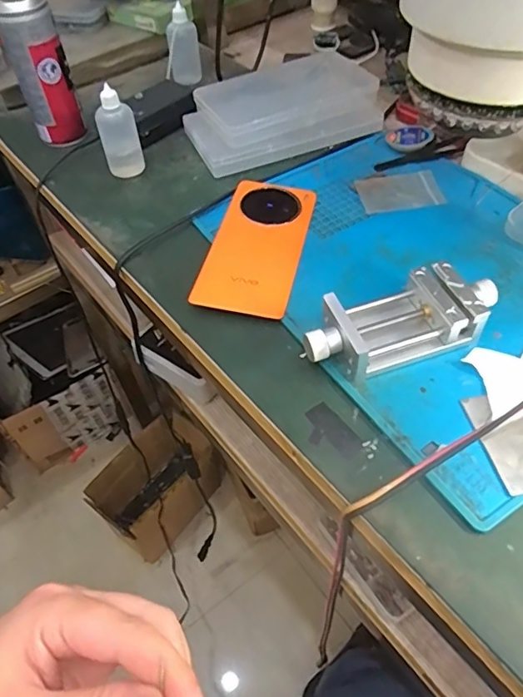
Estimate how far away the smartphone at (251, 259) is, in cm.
44.1
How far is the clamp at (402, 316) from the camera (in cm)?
36.3
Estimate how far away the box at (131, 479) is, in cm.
103.1
